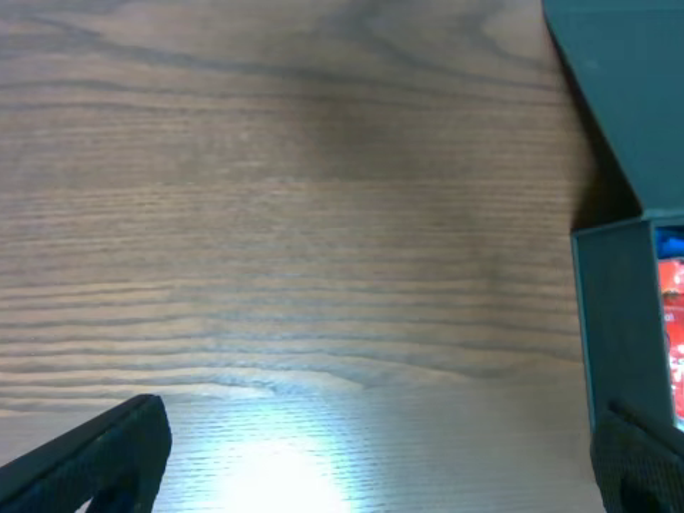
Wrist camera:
**Question:** What is the Euclidean distance between the spot at (394, 328) and the spot at (617, 52)? [metres] No need to be exact.
**Answer:** 0.25 m

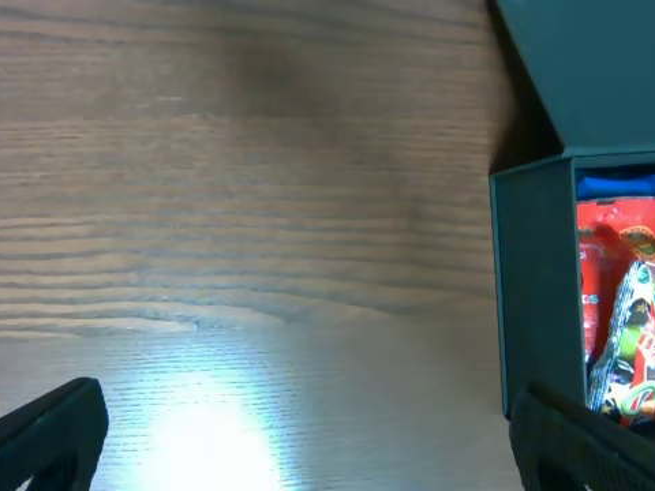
**Question:** What is the Euclidean distance between the spot at (564, 53) and the spot at (470, 206)? [metres] No need to be exact.
**Answer:** 0.11 m

